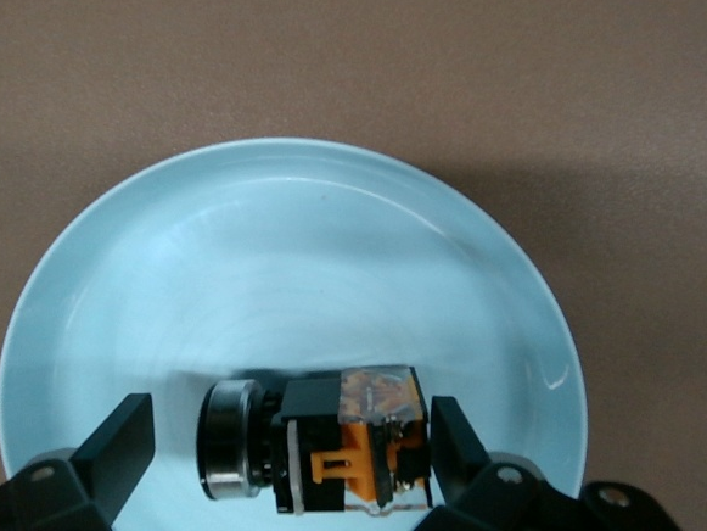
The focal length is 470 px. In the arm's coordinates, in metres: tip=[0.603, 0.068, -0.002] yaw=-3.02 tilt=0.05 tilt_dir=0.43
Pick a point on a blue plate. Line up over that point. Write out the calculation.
Blue plate: at (295, 263)
Where the gripper would land: (291, 422)
Gap right in the image ≈ 0.003 m
Gap up in the image ≈ 0.056 m
Image right, in the arm's axes = (cos(yaw), sin(yaw)) = (cos(-3.02), sin(-3.02)) = (-0.993, -0.121)
Image up, in the arm's axes = (-sin(yaw), cos(yaw)) = (0.121, -0.993)
Move = gap right × image right + gap up × image up = 0.003 × (-0.993, -0.121) + 0.056 × (0.121, -0.993) = (0.004, -0.056) m
Target = tip + move = (0.603, 0.068) + (0.004, -0.056) = (0.607, 0.012) m
Distance to move = √(0.004² + (-0.056)²) = 0.056 m
Lined up to begin with (within 0.02 m)? 0.056 ≥ 0.02, so no
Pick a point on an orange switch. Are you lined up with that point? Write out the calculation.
Orange switch: at (325, 440)
Where the gripper would land: (291, 422)
Gap right in the image ≈ 0.013 m
Gap up in the image ≈ 0.010 m (as if seen from straight overhead; perspective puts the point's pixel below the landing spot)
Image right, in the arm's axes = (cos(yaw), sin(yaw)) = (cos(-3.02), sin(-3.02)) = (-0.993, -0.121)
Image up, in the arm's axes = (-sin(yaw), cos(yaw)) = (0.121, -0.993)
Move = gap right × image right + gap up × image up = 0.013 × (-0.993, -0.121) + 0.010 × (0.121, -0.993) = (-0.012, -0.012) m
Target = tip + move = (0.603, 0.068) + (-0.012, -0.012) = (0.591, 0.056) m
Distance to move = √((-0.012)² + (-0.012)²) = 0.017 m
Lined up (within 0.02 m)? 0.017 < 0.02, so yes
